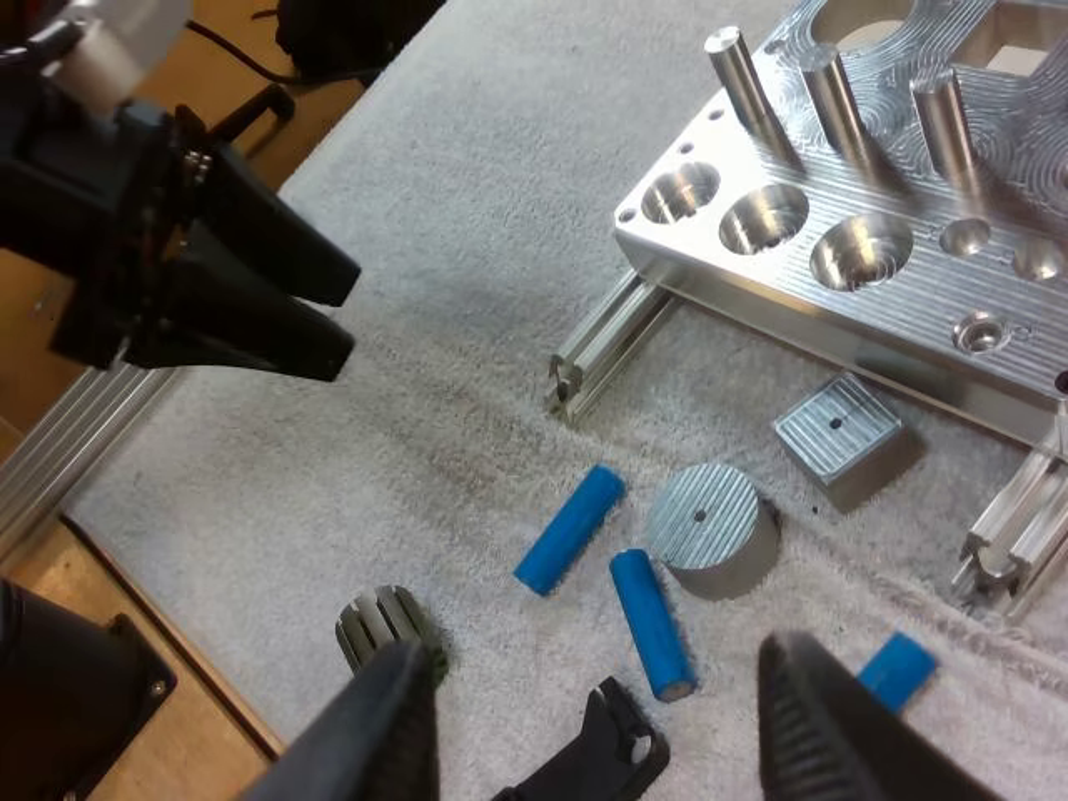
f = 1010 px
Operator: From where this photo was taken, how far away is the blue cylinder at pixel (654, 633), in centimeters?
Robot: Approximately 41.2 cm.
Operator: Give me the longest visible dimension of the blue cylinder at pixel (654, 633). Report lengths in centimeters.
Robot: Roughly 6.6 cm at its longest.
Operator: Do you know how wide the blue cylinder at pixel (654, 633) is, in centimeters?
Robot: About 1.8 cm.
